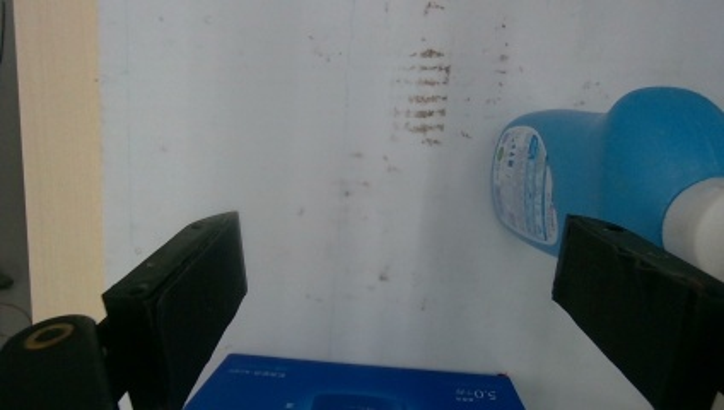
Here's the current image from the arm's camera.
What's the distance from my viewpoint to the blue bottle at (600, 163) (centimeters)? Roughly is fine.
14
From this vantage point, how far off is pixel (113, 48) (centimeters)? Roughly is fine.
29
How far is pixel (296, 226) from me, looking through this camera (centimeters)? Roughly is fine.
31
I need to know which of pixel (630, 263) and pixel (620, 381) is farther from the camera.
pixel (620, 381)
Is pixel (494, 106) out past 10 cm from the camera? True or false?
True.
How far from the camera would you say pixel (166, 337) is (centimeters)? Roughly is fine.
6
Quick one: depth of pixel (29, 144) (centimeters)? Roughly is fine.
31
